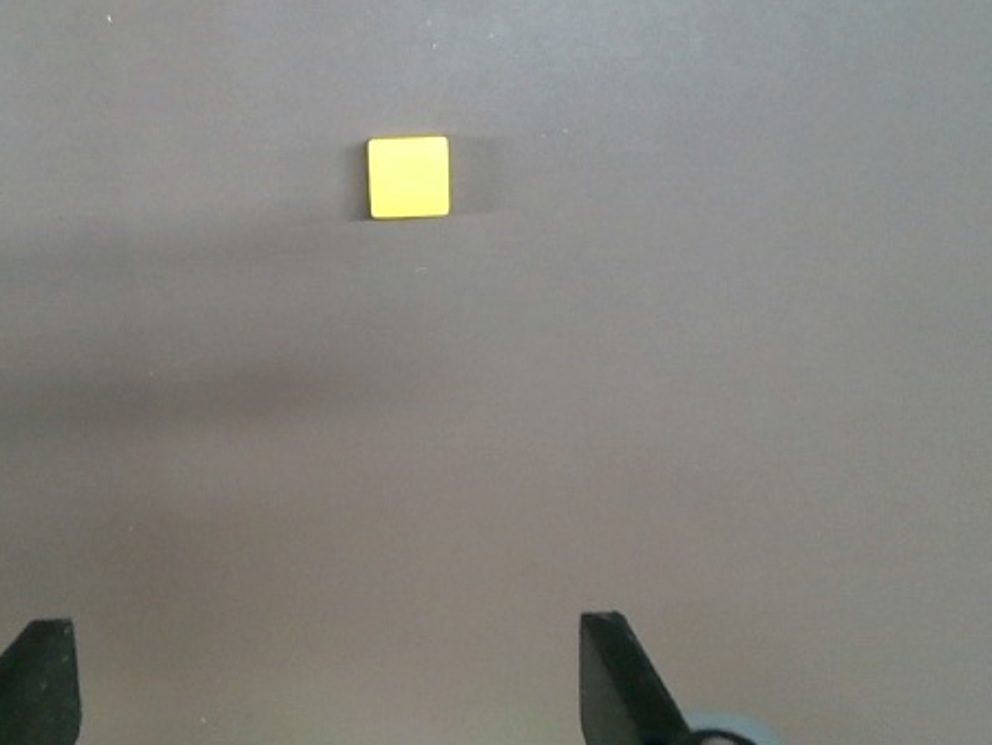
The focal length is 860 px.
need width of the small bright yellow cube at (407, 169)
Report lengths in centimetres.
That'd be about 5.0 centimetres.
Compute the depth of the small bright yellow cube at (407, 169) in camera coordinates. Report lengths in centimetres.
It's about 55.4 centimetres away.
